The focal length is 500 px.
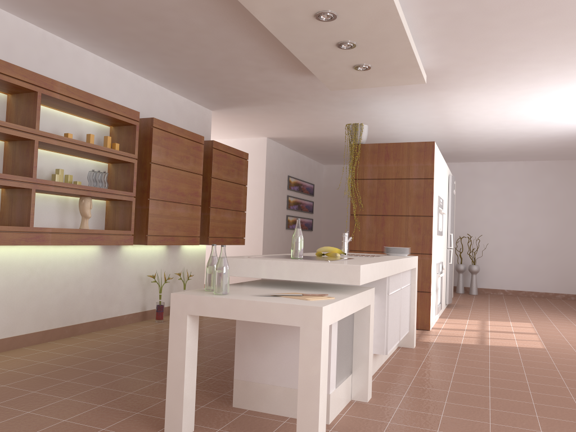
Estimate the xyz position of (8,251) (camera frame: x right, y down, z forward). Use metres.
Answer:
(-2.08, 0.26, 3.71)

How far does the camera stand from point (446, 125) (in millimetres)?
6698

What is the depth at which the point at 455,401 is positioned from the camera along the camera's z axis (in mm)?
2921

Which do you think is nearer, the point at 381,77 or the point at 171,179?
the point at 381,77

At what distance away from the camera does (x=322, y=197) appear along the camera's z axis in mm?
10616

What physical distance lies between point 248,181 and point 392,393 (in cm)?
541

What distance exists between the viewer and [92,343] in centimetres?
406

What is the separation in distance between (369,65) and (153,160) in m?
2.14

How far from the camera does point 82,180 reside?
428 centimetres

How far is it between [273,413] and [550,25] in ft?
10.6

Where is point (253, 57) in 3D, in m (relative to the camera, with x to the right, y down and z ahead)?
(-0.31, -1.40, 4.41)

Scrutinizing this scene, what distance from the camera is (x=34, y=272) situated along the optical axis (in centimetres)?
392

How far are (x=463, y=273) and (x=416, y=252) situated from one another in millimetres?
4746

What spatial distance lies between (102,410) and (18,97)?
2305mm

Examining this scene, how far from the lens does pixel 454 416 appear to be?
267 centimetres

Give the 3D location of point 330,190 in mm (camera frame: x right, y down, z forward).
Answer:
(906, -534, 10643)

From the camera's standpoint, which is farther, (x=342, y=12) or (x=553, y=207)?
(x=553, y=207)

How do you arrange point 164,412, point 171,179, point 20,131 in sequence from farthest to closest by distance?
1. point 171,179
2. point 20,131
3. point 164,412

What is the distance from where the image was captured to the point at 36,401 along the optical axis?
2658 mm

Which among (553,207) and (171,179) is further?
(553,207)

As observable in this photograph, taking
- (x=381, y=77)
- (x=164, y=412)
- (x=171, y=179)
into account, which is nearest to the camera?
(x=164, y=412)

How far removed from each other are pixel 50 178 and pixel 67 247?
0.62 metres

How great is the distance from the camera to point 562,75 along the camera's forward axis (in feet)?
15.0
